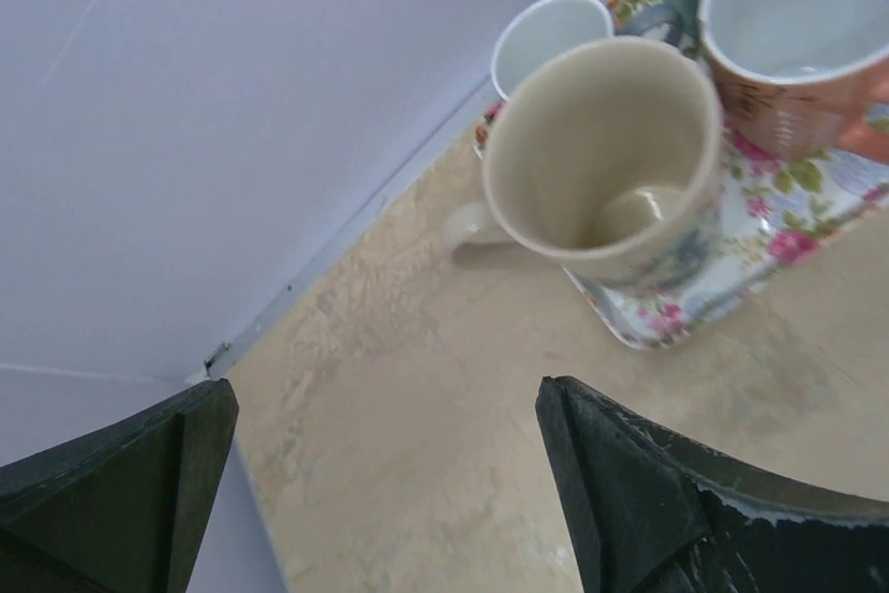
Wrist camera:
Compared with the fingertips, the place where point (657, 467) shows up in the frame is lower.
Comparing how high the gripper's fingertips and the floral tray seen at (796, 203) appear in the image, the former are lower.
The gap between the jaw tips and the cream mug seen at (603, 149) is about 7.7 inches.
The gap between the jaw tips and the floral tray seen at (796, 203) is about 10.5 inches.
